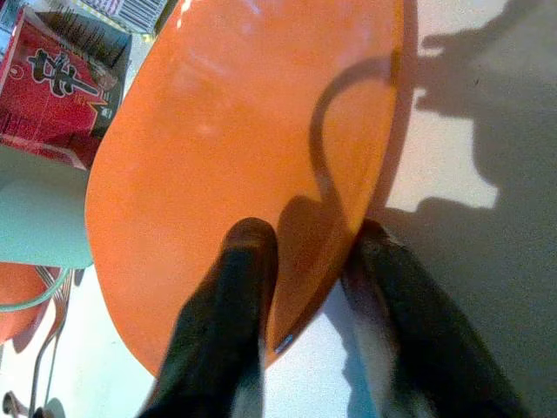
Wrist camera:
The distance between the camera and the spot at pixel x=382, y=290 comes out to 7 cm.
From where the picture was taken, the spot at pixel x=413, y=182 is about 9 cm away.
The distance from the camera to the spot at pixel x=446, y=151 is 9 cm.
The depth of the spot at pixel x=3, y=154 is 23 cm.
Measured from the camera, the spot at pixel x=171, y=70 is 23 cm away.
